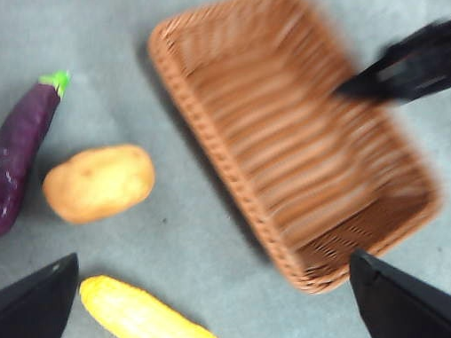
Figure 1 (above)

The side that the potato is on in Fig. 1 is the left.
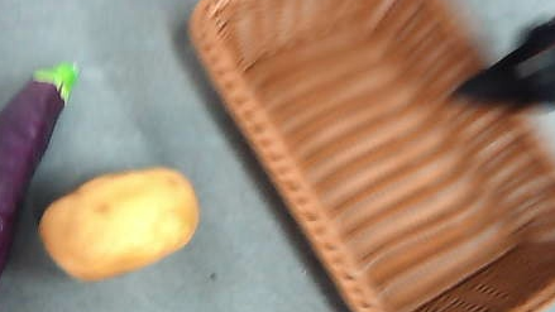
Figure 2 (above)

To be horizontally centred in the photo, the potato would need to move right.
